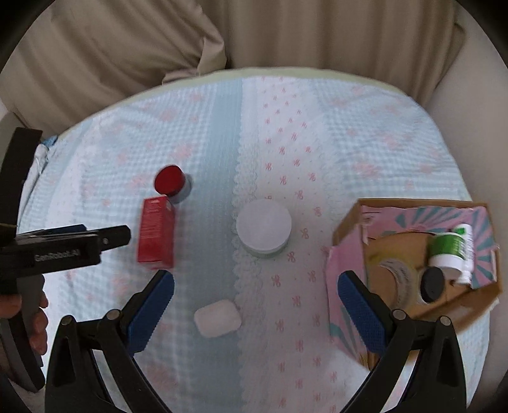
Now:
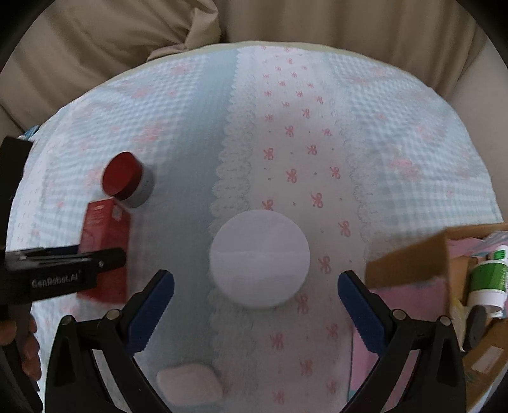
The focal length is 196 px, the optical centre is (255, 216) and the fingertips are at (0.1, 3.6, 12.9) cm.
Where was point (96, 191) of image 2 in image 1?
[146, 192]
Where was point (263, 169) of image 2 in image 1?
[265, 176]
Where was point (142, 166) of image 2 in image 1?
[184, 175]
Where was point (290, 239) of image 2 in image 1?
[282, 218]
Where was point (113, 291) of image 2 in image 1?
[167, 257]
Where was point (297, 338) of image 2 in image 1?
[288, 279]
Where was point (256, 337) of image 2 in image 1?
[263, 279]
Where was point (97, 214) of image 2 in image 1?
[154, 206]
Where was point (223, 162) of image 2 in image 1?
[238, 172]
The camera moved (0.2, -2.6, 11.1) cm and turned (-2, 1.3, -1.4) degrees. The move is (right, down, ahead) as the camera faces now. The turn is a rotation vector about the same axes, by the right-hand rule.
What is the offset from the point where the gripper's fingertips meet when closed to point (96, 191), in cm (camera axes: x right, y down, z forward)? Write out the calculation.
Match in image 1: (146, 192)
Lens distortion: too large to triangulate
Depth by eye ≈ 19.7 cm
Right of the camera ≈ -21.2 cm
Down from the camera ≈ -3.4 cm
From the fingertips = (right, down, depth) - fingertips = (-21.2, -3.4, 19.7) - (0.1, 3.6, 12.9) = (-21.3, -7.0, 6.8) cm
Would the fingertips close on that exact spot? no
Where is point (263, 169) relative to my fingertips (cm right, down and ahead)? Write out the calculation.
Match in image 1: (265, 176)
Lens distortion: small
Without the rotation = (265, 176) rotated by (2, -1.3, 1.4) degrees = (262, 169)
Disparity in x = 262 - 263 = -1 px, too small to triangulate
Depth by eye ≈ 19.4 cm
Right of the camera ≈ 0.9 cm
Down from the camera ≈ -4.8 cm
From the fingertips = (right, down, depth) - fingertips = (0.9, -4.8, 19.4) - (0.1, 3.6, 12.9) = (0.8, -8.4, 6.5) cm
Would the fingertips close on that exact spot? no
